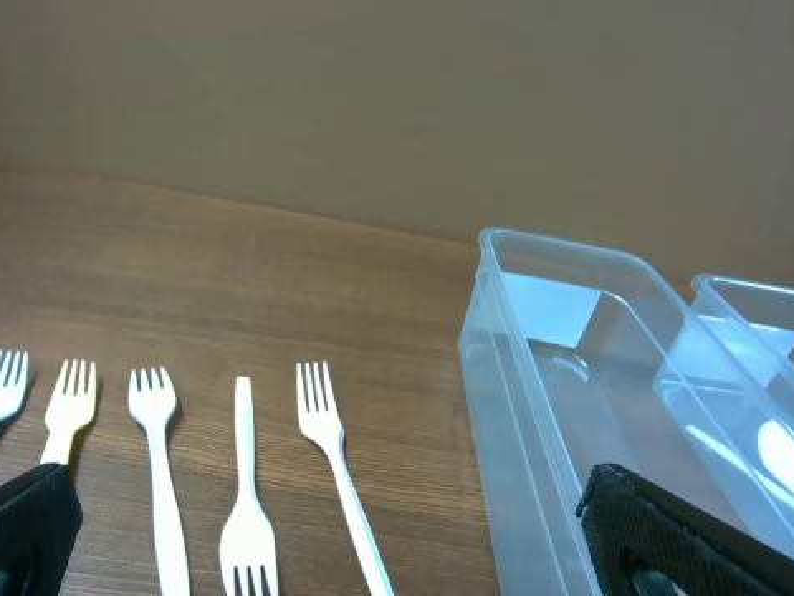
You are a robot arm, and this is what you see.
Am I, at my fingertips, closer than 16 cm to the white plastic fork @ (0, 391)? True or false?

false

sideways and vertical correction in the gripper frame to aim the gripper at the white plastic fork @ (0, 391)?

20.0 cm to the left / 11.7 cm down

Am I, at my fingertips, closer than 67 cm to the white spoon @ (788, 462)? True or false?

true

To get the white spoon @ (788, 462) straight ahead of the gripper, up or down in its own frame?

down

